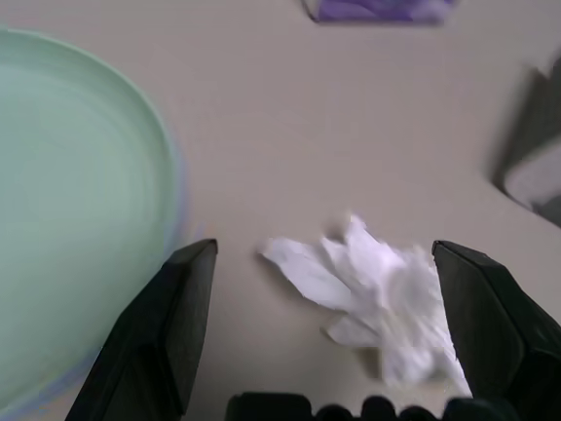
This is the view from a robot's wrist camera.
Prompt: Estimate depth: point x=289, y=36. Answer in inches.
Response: 11.5 in.

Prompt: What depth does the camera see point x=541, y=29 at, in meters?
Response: Close to 0.366 m.

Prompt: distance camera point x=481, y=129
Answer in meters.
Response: 0.275 m.

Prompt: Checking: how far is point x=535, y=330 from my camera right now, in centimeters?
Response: Close to 7.3 cm.

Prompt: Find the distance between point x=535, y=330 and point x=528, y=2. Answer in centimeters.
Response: They're about 45.3 cm apart.

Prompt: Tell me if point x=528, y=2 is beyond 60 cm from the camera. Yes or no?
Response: no

